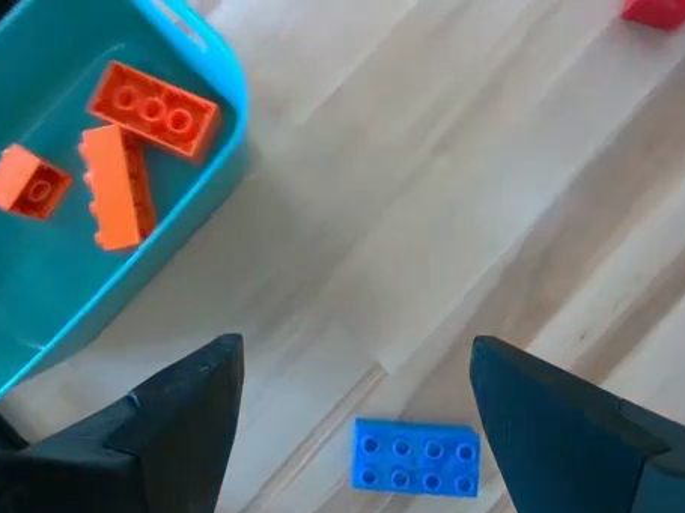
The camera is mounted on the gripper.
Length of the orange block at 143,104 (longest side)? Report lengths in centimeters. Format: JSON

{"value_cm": 6.9}

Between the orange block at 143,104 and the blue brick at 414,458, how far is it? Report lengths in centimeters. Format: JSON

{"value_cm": 24.2}

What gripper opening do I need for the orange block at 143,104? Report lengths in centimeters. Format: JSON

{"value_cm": 3.2}

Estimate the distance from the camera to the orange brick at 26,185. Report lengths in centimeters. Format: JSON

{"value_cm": 26.5}

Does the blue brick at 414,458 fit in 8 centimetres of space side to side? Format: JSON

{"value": true}

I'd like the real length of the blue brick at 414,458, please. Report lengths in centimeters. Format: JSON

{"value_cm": 6.7}

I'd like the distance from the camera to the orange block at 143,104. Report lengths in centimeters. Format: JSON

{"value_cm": 26.8}

